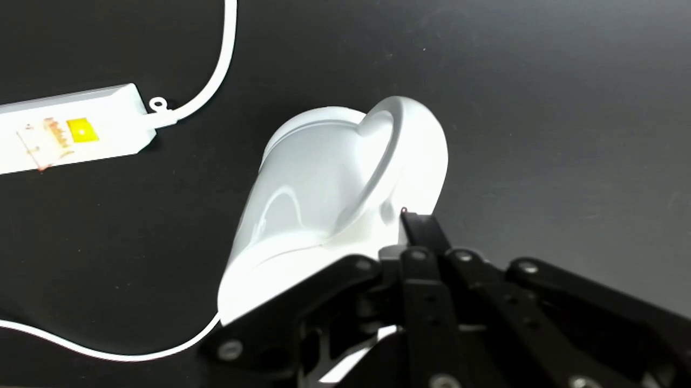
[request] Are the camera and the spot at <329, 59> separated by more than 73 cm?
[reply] No.
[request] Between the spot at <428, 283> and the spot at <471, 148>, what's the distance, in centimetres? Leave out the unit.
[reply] 28.6
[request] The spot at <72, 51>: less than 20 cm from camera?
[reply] No.
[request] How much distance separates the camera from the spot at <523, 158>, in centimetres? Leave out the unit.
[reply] 37.2
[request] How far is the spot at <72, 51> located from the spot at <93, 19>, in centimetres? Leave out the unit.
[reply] 3.4
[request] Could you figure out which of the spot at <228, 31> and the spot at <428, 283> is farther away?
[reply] spot at <228, 31>
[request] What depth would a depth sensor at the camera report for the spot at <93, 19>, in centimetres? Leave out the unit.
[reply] 30.8
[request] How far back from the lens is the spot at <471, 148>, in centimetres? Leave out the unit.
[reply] 36.7
